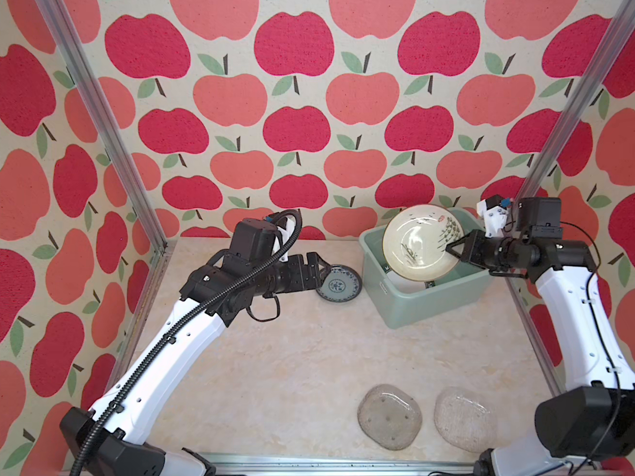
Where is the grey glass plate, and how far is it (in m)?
(389, 416), 0.867 m
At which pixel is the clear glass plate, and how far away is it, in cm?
(465, 418), 85.7 cm
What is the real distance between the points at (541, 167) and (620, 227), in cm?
30.7
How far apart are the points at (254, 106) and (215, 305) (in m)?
0.657
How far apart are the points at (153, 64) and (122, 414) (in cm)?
80.4
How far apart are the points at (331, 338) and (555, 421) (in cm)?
59.5
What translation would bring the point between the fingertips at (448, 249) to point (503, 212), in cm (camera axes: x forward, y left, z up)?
-8.5, -7.7, 6.7
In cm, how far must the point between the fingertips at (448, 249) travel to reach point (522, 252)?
22.0
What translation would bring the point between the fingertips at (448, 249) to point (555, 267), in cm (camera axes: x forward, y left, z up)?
-26.9, -5.3, -4.8
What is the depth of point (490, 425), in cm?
84.4
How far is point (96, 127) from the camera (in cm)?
91.1
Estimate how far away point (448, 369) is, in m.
0.944
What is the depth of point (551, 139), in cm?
95.9
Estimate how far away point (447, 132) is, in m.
0.984
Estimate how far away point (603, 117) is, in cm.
82.7
